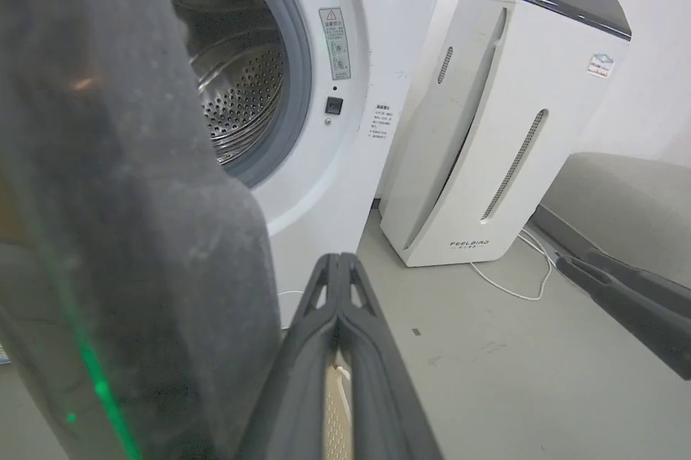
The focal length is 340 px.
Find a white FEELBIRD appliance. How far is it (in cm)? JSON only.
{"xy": [531, 54], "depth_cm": 66.1}
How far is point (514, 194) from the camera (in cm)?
91.2
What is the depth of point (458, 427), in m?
0.654
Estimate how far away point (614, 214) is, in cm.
113.2
